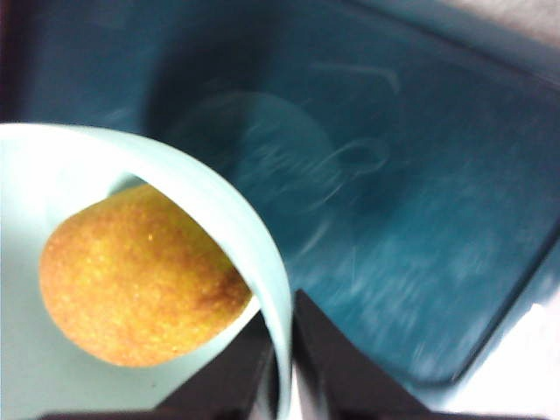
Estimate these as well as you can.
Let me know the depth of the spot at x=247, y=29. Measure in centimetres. 16.4cm
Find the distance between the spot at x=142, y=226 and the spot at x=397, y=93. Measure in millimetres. 112mm
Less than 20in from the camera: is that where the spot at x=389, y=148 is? yes
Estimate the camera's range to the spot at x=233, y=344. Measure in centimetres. 8.9cm
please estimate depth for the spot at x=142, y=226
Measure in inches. 4.5in
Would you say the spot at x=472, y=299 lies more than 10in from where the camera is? no
